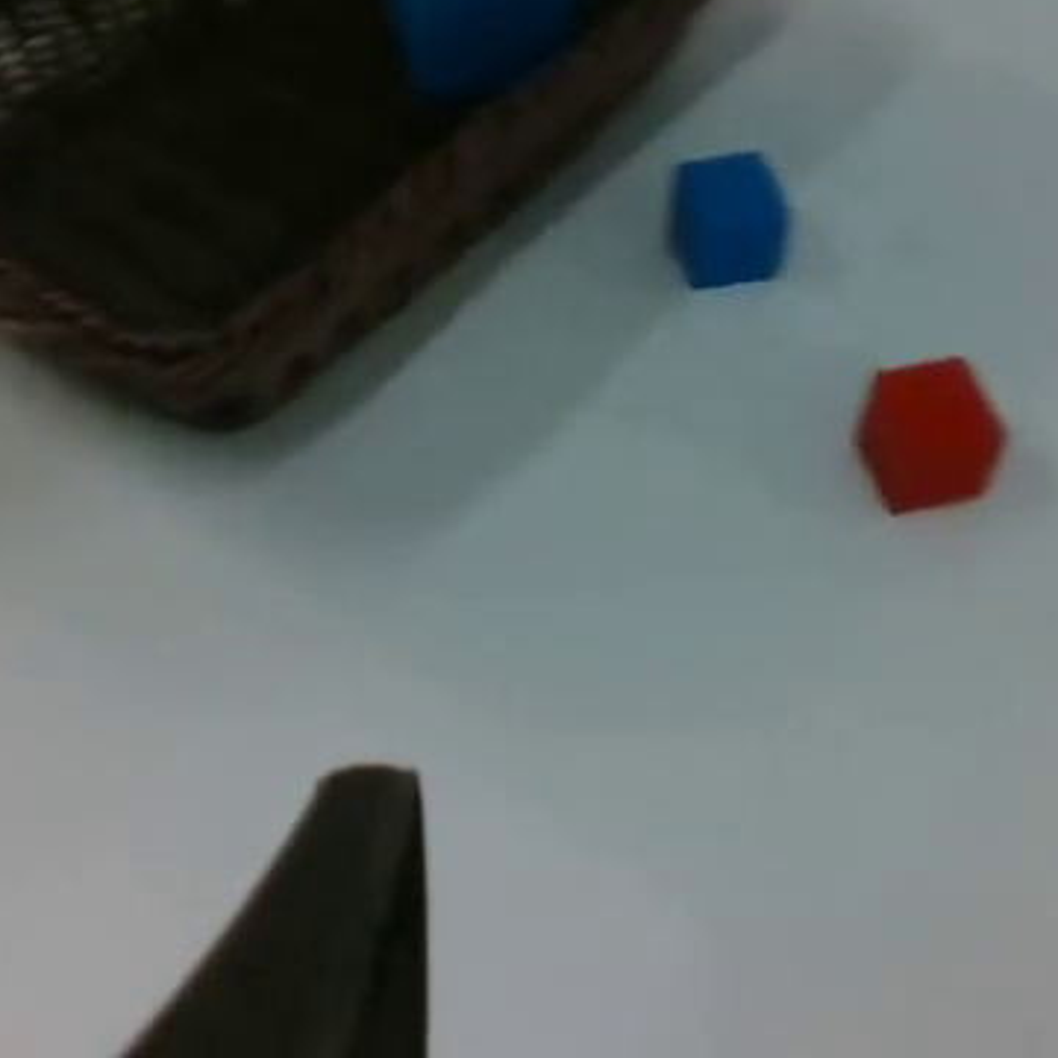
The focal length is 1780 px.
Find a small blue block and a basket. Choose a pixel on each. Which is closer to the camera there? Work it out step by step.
Small blue block: at (730, 221), depth: about 53.1 cm
Basket: at (124, 110), depth: about 58.9 cm
Compare the depths: 53.1 < 58.9
Closer to the camera: small blue block
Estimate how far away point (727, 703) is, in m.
0.452
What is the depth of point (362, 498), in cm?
49.7
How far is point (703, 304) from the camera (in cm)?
54.7
